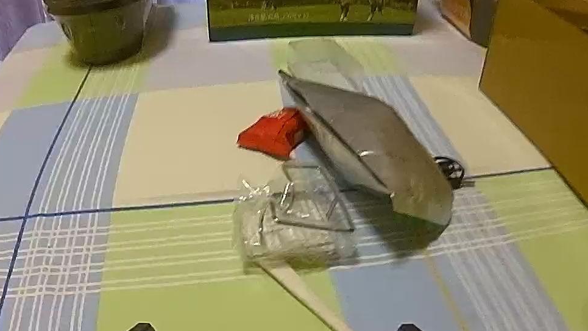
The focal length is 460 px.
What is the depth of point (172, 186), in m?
0.339
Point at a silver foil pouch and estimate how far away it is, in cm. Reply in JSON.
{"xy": [371, 150], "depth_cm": 28.7}
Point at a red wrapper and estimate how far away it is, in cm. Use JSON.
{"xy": [274, 132], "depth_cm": 35.9}
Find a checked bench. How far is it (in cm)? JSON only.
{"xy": [55, 175], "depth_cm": 34.7}
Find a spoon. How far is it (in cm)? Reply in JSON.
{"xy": [335, 321], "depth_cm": 25.6}
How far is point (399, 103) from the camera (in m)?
0.432
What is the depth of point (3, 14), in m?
1.197
